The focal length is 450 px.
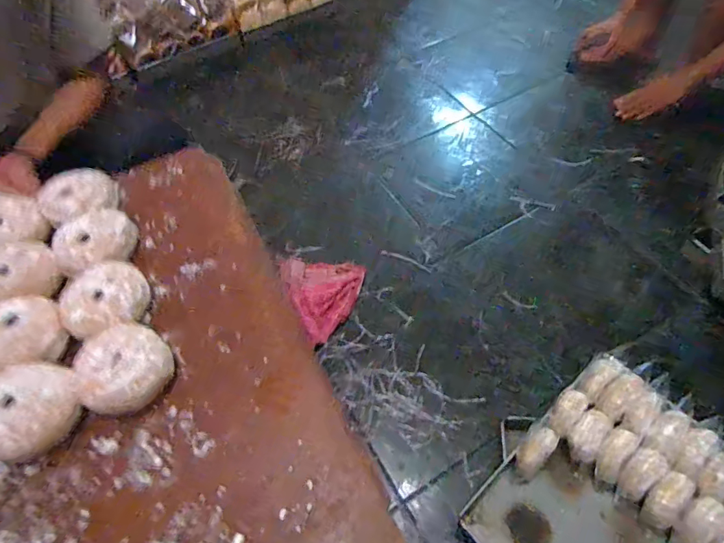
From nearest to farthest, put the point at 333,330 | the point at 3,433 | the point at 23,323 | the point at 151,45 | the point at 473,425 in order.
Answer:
the point at 3,433
the point at 23,323
the point at 473,425
the point at 333,330
the point at 151,45

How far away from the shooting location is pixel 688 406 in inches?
29.97

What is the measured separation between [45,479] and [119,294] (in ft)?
0.58

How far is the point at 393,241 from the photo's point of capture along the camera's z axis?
1.17 m

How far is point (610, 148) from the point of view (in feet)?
4.21

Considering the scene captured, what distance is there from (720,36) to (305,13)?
1.34 meters

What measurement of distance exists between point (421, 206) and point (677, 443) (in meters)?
0.76

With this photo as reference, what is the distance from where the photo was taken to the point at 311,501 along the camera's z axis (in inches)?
15.06

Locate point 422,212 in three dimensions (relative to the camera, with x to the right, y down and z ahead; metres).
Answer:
(0.164, -0.160, 1.224)

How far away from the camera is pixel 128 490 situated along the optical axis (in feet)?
1.30

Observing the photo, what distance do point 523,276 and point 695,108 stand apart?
0.62 meters

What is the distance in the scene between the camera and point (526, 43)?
1.61 meters

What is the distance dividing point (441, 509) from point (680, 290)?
2.344ft

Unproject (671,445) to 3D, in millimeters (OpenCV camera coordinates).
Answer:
(498, 280, 729)

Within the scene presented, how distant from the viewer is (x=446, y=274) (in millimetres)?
1091

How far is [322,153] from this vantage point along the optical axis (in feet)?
4.37

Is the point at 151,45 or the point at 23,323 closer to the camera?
the point at 23,323

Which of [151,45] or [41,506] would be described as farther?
[151,45]

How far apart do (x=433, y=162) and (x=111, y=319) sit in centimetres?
105.0

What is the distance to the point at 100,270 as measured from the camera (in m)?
0.49

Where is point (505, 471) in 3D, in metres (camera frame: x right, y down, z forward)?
(0.245, 0.343, 0.778)

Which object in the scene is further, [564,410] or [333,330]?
[333,330]

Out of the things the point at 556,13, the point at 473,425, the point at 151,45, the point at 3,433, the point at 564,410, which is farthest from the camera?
the point at 556,13
